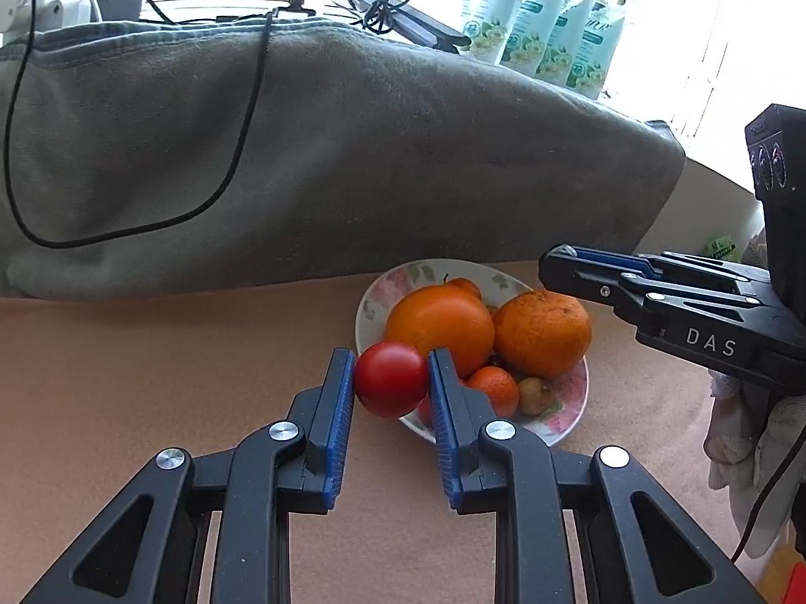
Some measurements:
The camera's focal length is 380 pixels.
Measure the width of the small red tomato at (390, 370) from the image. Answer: 23 mm
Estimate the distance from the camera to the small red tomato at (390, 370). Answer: 109 mm
